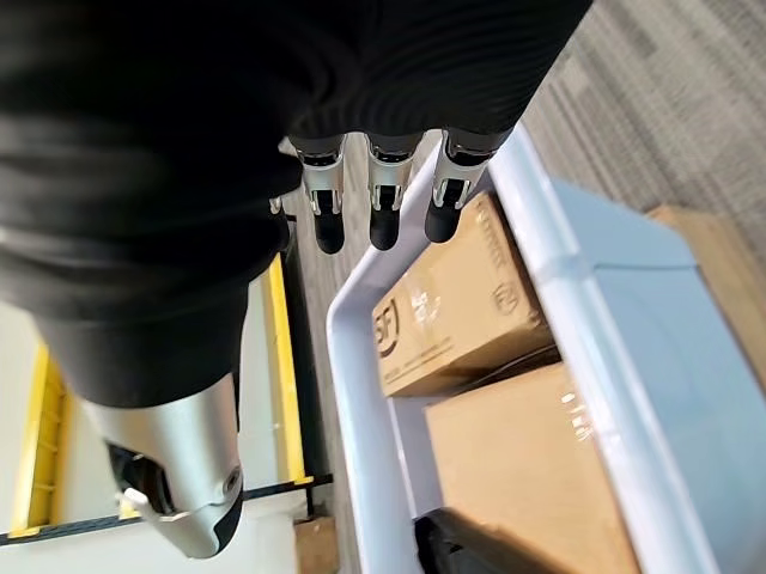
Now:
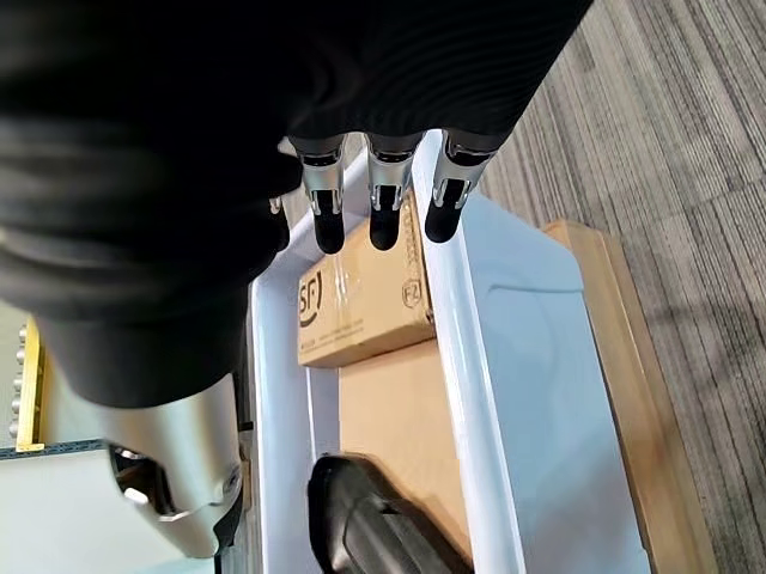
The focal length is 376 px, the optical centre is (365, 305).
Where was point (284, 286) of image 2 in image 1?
[358, 319]
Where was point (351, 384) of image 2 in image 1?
[444, 421]
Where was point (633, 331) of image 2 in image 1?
out of view
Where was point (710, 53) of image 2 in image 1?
out of view
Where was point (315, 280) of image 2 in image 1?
[390, 308]
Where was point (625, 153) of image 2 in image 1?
[716, 127]
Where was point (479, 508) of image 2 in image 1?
[659, 544]
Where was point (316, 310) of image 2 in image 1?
[396, 337]
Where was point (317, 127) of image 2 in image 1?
on the gripper
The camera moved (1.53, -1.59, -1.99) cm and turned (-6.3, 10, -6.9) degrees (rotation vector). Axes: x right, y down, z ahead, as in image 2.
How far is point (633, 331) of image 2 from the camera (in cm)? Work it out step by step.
In image 1: out of view, so can't triangulate
Depth by eye ≈ 46.9 cm
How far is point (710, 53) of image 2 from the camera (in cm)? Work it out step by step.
In image 1: out of view, so can't triangulate
Depth by eye ≈ 50.5 cm
